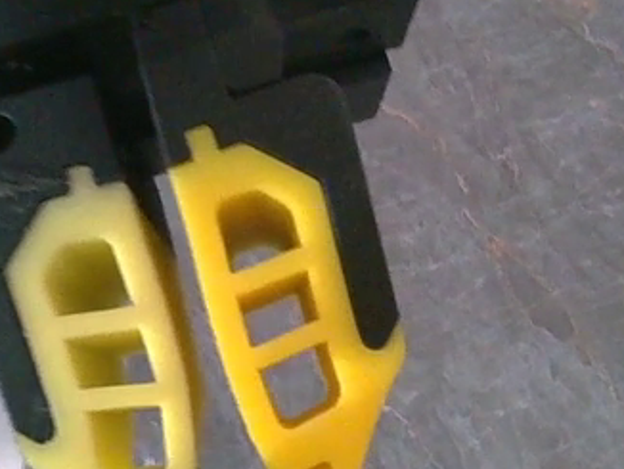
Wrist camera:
Input: What depth would a depth sensor at the camera report for pixel x=550, y=268?
Options: 80 centimetres | 37 centimetres
Output: 37 centimetres
Input: which one closer to camera, pixel x=420, y=22 or pixel x=194, y=16?
Options: pixel x=194, y=16 | pixel x=420, y=22
Output: pixel x=194, y=16
Input: Check whether the distance from the camera to pixel x=422, y=399 is below 60 centimetres.
Options: Yes | No
Output: Yes
Input: Would pixel x=75, y=410 be more than 5.2 centimetres from the camera in this shot?
Options: Yes | No
Output: Yes
Input: Estimate the camera's range to pixel x=249, y=117.
Options: 2 centimetres | 10 centimetres | 1 centimetre | 5 centimetres
Output: 10 centimetres
Input: From this vantage point, how far off is pixel x=376, y=259?
Options: 11 centimetres | 24 centimetres
Output: 11 centimetres
Input: How far is pixel x=376, y=259 away from pixel x=420, y=22?
Options: 40 centimetres | 68 centimetres
Output: 40 centimetres
